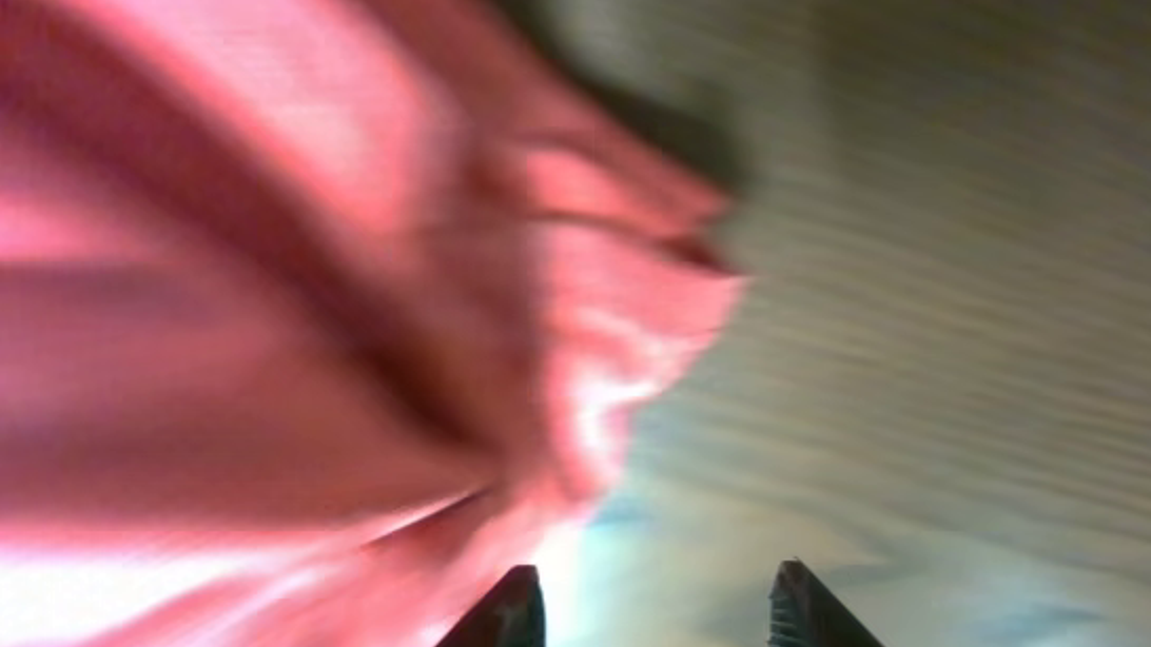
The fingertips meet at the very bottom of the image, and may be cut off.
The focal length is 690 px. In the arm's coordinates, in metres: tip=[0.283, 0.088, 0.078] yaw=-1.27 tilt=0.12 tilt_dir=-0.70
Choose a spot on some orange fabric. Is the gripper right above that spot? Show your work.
Orange fabric: pixel (359, 283)
Where the gripper would land: (622, 380)
Offset right in the image ~ -0.063 m
Offset up in the image ~ 0.027 m
Image right, in the arm's axes = (cos(yaw), sin(yaw)) = (cos(-1.27), sin(-1.27)) = (0.296, -0.955)
Image up, in the arm's axes = (-sin(yaw), cos(yaw)) = (0.955, 0.296)
Move = offset right * image right + offset up * image up = -0.063 * (0.296, -0.955) + 0.027 * (0.955, 0.296) = (0.007, 0.068) m
Goal = tip + move = (0.283, 0.088) + (0.007, 0.068) = (0.290, 0.156) m
Length of the move = sqrt(0.007**2 + 0.068**2) = 0.068 m
Lined up (within 0.02 m)? 0.068 >= 0.02, so no
